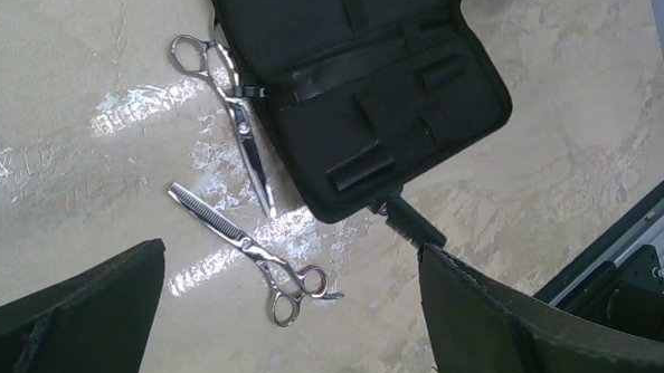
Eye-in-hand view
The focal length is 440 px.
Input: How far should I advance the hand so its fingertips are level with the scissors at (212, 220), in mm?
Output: 106
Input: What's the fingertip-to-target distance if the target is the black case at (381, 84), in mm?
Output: 245
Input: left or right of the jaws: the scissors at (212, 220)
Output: left
